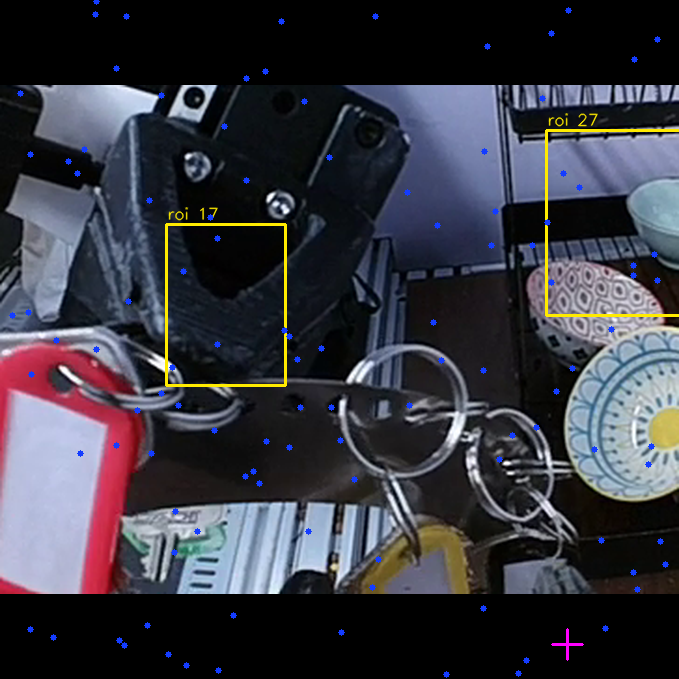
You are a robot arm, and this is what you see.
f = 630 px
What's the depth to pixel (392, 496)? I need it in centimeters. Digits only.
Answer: 10.2
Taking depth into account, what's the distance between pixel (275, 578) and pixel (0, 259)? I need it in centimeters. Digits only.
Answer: 261.9
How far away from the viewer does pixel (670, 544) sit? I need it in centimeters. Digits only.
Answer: 32.4
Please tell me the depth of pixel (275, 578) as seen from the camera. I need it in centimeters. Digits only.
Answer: 43.3
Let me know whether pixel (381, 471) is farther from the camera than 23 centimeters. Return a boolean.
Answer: false
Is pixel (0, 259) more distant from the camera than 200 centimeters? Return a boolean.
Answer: true
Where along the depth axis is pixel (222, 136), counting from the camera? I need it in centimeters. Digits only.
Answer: 15.2
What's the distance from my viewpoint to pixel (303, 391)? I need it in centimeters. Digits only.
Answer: 9.2
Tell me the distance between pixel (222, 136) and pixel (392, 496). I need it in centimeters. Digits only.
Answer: 9.8
